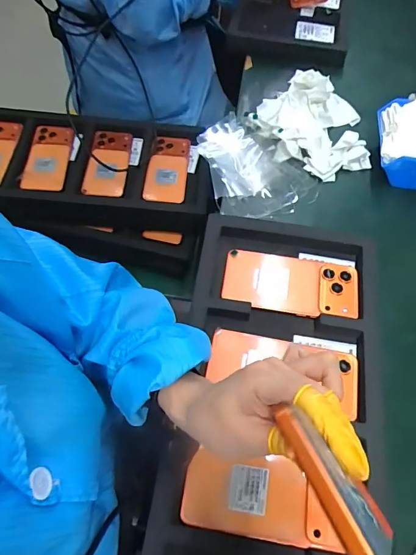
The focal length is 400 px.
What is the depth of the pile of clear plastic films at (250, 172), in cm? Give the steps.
Edge pixels: (198, 137), (292, 212)
True size across the view ≈ 18.1 cm
Apparent size = √((292 - 198)² + (212 - 137)²) = 120 px
Depth = focal length · true size / apparent size = 400 · 18.1 / 120 = 60.3 cm
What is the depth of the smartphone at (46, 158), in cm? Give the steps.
Edge pixels: (54, 126), (39, 191)
True size across the view ≈ 12.3 cm
Apparent size = √((54 - 39)² + (191 - 126)²) = 67 px
Depth = focal length · true size / apparent size = 400 · 12.3 / 67 = 73.4 cm
